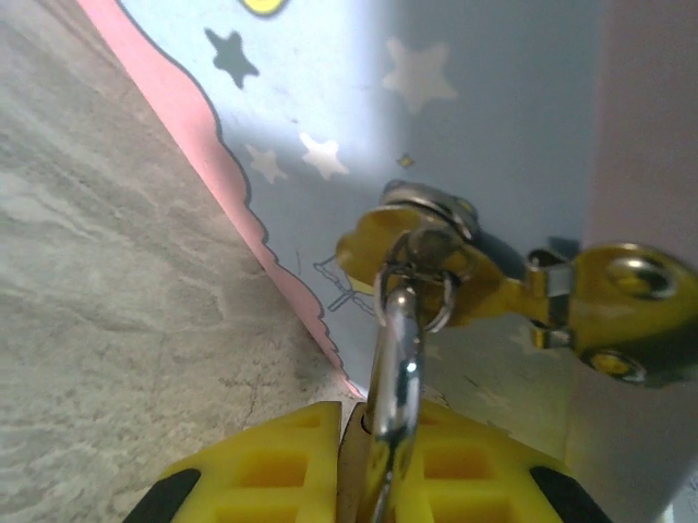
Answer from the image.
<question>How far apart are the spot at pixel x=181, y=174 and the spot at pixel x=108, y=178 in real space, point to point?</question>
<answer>1.1 centimetres</answer>
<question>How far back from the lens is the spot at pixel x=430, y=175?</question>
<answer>4.9 centimetres</answer>
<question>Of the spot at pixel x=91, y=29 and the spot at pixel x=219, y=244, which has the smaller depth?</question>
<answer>the spot at pixel x=91, y=29</answer>
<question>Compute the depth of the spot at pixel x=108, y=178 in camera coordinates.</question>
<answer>6.1 centimetres</answer>
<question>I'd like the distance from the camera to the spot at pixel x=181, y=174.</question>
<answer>7.0 centimetres</answer>
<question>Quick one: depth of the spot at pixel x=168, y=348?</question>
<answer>7.5 centimetres</answer>
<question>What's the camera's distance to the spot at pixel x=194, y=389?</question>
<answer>8.2 centimetres</answer>
